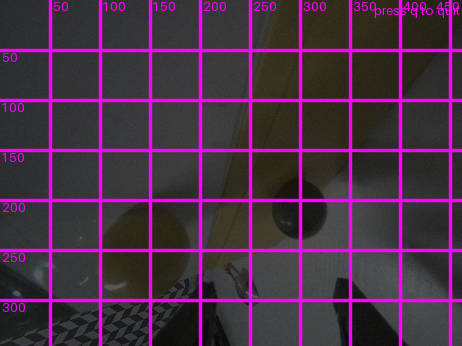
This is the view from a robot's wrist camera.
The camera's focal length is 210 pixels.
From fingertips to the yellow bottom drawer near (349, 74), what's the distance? about 8.8 centimetres
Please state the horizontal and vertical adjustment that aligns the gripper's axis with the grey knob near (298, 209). 1.7 centimetres to the right, 2.7 centimetres up
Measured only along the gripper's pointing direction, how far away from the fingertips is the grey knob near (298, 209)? about 1.7 centimetres
